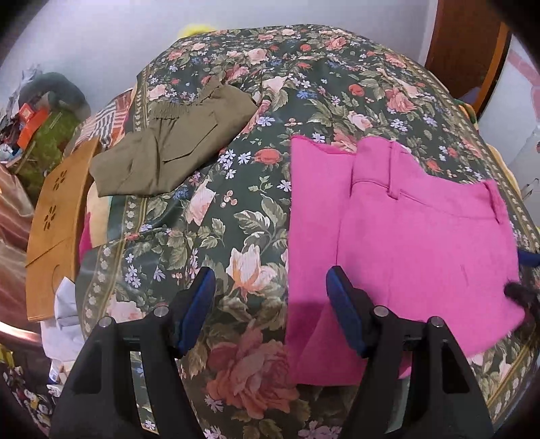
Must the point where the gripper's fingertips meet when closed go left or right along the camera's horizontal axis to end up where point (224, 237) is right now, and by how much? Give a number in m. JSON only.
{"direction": "left", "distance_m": 0.035}

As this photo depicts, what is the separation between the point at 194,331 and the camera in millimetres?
75

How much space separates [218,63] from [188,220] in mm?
408

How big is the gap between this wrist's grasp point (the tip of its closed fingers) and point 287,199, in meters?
0.055

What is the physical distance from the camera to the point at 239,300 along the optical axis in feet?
0.419

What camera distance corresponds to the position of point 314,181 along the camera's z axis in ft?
0.478

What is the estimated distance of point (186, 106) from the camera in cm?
35.4

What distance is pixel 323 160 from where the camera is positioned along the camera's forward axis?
0.152 m

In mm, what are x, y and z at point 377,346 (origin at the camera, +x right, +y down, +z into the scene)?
(36, 44, 53)

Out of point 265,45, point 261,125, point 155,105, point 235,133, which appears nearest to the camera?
point 261,125

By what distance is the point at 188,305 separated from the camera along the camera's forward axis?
3.11 inches

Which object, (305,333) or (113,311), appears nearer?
(305,333)

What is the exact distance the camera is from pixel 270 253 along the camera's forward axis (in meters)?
0.140

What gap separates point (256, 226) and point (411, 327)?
12.0 centimetres

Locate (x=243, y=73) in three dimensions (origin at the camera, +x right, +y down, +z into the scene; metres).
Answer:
(-0.063, -0.333, 0.391)

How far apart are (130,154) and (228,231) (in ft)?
1.000

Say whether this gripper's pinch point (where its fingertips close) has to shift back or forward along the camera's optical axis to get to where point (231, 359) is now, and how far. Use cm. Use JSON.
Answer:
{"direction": "back", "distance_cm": 2.5}

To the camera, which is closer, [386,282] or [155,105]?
[386,282]

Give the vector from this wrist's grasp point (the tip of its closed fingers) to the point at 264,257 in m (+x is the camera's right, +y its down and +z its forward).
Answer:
(-0.004, -0.007, 0.009)

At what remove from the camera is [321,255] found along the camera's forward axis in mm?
123

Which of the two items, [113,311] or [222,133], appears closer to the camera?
[113,311]

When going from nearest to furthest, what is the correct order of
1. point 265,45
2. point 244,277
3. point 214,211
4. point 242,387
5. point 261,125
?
point 242,387
point 244,277
point 214,211
point 261,125
point 265,45

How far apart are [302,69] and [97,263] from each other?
15.47 inches

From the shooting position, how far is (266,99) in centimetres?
23.5

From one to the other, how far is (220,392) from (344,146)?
235 millimetres

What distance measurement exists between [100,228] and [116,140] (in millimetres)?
277

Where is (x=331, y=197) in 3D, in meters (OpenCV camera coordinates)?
(0.041, -0.014, 0.138)
